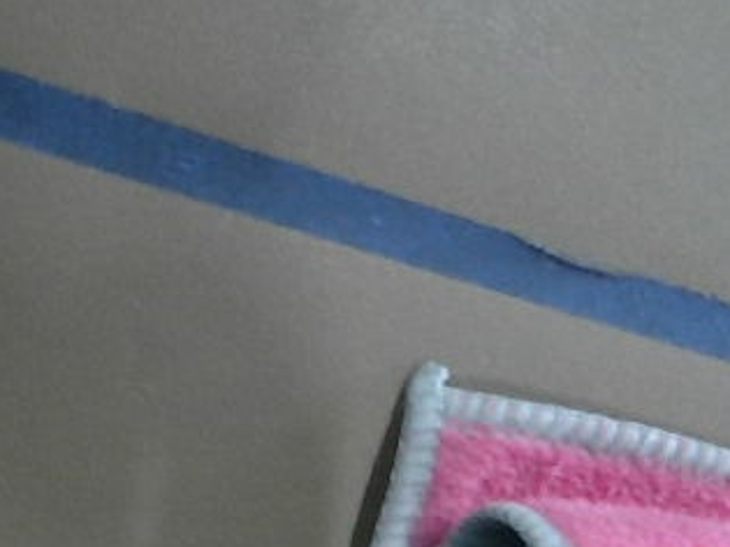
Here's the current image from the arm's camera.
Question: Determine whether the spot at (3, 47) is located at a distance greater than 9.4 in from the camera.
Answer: no

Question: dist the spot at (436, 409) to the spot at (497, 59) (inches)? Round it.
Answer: 2 in

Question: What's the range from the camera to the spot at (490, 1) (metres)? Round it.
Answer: 0.19 m

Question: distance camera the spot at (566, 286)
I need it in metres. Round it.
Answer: 0.19 m

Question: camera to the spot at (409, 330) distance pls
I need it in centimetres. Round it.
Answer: 18 cm

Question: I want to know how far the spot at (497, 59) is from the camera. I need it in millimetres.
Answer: 187 mm

